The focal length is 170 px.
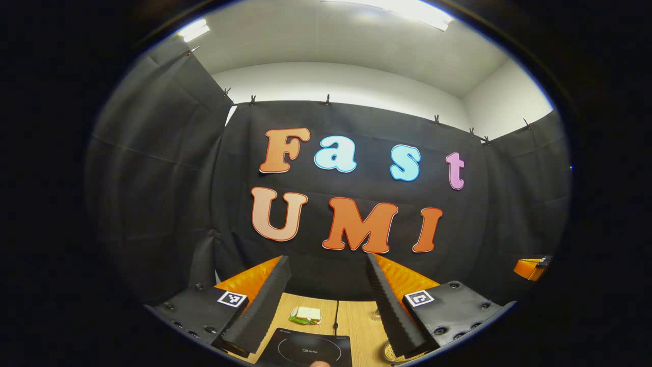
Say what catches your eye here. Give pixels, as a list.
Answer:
- black induction cooktop [305, 350]
- sandwich [306, 315]

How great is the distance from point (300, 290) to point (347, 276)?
0.31 m

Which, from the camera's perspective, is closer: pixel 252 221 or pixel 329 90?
pixel 252 221

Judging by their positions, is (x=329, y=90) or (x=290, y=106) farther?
(x=329, y=90)

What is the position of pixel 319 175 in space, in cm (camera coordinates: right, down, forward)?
(-3.3, -5.2, 87.5)

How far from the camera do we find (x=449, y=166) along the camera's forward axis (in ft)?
2.53

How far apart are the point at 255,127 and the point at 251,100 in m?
0.30

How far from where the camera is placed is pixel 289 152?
0.90 metres

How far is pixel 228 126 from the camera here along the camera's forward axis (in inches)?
35.77

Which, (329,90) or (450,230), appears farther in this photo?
(329,90)

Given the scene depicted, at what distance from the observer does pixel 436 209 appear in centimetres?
73.3

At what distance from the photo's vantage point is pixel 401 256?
0.71 m

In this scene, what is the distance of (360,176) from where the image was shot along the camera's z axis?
859 mm

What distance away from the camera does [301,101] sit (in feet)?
3.08

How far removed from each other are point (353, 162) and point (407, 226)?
1.599 ft

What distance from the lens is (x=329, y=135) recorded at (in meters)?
0.90

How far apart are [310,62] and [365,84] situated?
0.65 metres

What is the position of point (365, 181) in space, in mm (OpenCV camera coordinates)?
(214, -14, 847)
